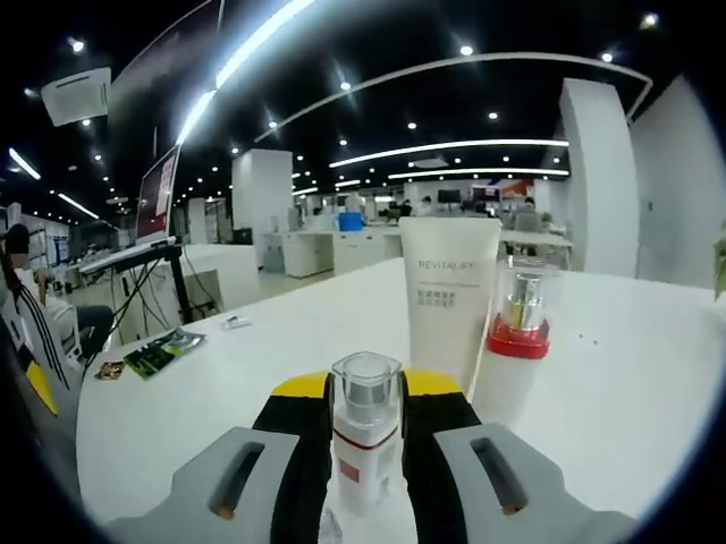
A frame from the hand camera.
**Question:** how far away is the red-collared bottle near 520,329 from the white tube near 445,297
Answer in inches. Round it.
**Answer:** ~2 inches

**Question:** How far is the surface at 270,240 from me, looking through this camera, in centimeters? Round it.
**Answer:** ~423 centimeters

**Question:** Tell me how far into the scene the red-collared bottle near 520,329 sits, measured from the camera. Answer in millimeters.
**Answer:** ~105 millimeters

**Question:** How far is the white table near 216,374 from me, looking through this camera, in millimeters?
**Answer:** ~257 millimeters

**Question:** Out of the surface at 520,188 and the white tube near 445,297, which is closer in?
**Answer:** The white tube near 445,297

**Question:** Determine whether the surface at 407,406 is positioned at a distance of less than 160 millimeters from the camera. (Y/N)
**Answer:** Y

